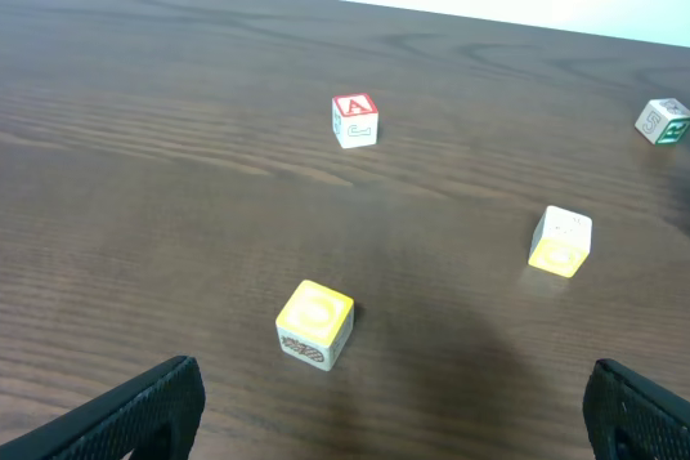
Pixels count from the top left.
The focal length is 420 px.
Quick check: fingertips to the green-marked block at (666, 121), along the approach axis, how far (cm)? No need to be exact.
30 centimeters
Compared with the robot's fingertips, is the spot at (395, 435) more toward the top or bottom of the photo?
Bottom
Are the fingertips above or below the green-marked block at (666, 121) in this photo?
Below
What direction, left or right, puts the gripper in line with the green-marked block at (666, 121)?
Right
